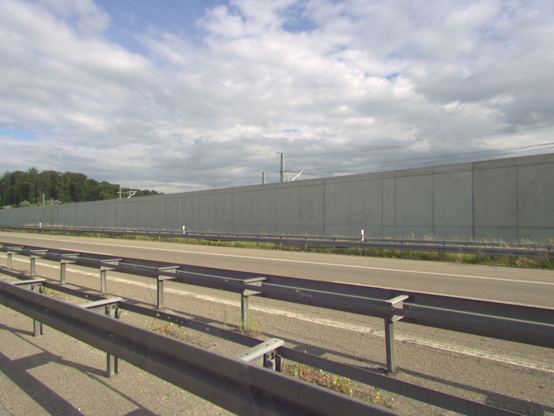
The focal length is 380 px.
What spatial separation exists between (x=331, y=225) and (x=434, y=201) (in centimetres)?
743

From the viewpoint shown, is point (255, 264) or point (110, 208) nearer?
point (255, 264)

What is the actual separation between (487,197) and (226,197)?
21.4 metres

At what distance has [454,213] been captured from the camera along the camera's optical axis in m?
22.8

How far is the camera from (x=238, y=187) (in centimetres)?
3470

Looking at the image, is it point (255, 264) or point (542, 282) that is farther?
point (255, 264)

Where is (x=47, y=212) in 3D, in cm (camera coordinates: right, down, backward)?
(-3523, 70, -5723)

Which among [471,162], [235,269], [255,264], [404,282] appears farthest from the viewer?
[471,162]

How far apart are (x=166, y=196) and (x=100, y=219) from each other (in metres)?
14.1

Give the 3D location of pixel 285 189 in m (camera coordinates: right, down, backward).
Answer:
(0.68, -1.44, -30.97)

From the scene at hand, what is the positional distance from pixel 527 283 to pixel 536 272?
3848mm

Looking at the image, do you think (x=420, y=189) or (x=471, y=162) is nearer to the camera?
(x=471, y=162)

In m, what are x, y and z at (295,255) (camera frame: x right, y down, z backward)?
(0.97, 2.42, -19.84)

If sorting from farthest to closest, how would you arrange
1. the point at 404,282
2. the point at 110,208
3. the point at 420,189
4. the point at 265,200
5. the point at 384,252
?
the point at 110,208, the point at 265,200, the point at 420,189, the point at 384,252, the point at 404,282

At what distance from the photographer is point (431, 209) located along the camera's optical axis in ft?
77.6

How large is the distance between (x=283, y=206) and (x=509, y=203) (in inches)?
620

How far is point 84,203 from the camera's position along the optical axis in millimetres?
51378

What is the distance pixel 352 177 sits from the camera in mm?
27120

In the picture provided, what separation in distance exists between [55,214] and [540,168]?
58.9 metres

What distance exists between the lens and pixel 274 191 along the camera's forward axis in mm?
31746

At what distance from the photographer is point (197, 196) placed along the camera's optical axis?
3783cm

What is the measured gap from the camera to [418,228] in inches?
949

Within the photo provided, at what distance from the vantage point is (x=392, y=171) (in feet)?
83.4
